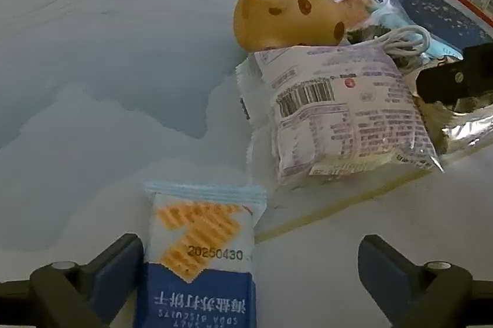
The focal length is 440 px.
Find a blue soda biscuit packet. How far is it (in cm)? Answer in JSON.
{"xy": [195, 314], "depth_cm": 13.6}
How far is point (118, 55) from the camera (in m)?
0.256
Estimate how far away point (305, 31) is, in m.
0.254
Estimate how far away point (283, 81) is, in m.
0.204
